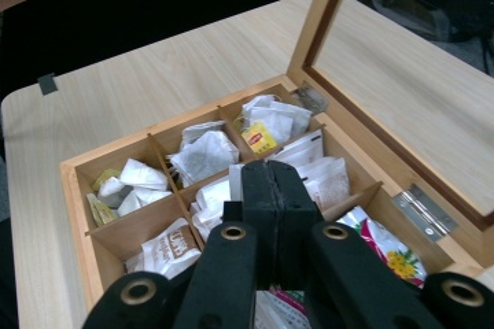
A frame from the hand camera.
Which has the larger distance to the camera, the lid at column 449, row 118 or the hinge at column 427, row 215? lid
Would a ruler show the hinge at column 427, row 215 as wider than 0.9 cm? yep
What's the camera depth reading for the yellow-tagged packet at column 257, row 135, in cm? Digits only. 27.5
